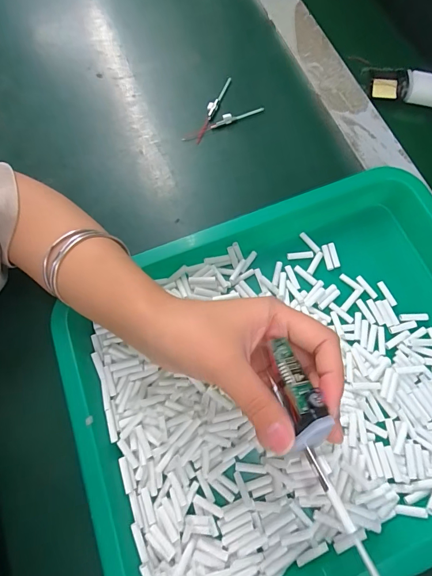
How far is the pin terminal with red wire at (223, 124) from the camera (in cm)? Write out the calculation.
Edge pixels: (184, 141), (261, 107)
Real span ~ 8.8 cm
Apparent span = sqrt((261 - 184)**2 + (141 - 107)**2) = 84 px
Focal length ~ 350 px
Depth = focal length * real span / apparent span = 350 * 8.8 / 84 = 36.7 cm
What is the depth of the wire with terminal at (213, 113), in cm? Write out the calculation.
Edge pixels: (228, 77), (196, 143)
Real span ~ 7.8 cm
Apparent span = sqrt((228 - 196)**2 + (143 - 77)**2) = 73 px
Depth = focal length * real span / apparent span = 350 * 7.8 / 73 = 37.4 cm
